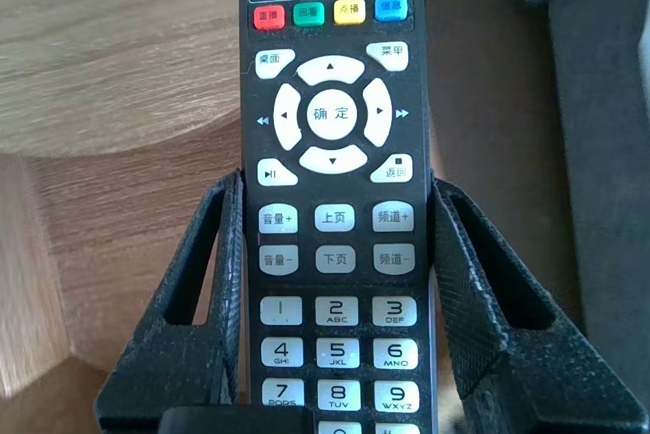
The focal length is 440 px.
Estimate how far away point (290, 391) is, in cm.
10.2
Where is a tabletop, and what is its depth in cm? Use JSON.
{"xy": [41, 49], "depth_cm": 21.8}
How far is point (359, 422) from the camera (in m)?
0.10
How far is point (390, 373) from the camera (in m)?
0.10
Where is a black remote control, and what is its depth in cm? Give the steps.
Location: (332, 114)
Endpoints: (246, 201), (427, 197)
Size in pixels = √((427 - 246)² + (201 - 197)²) = 181 px
Real size ≈ 4.1 cm
Depth = focal length · real size / size in pixels = 440 · 4.1 / 181 = 10.0 cm
